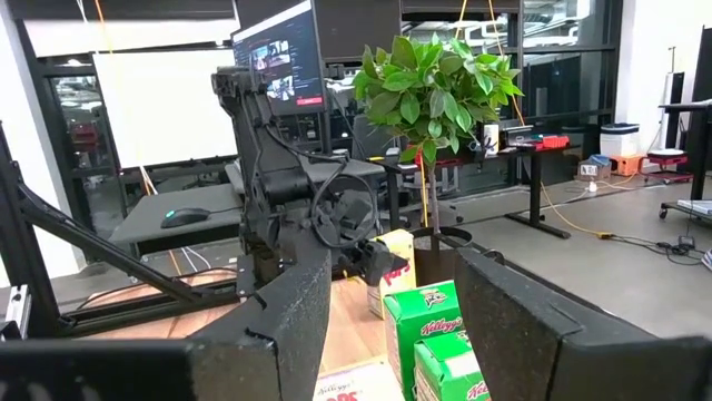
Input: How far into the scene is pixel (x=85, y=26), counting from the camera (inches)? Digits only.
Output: 113.4
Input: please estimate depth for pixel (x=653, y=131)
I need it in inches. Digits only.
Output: 179.8
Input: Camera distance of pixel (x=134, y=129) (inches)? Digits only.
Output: 121.3
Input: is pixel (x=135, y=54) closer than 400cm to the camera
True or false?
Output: True.
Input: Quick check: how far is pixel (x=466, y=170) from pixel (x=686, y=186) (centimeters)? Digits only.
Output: 252.7
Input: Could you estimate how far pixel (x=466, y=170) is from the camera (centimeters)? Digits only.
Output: 457.9
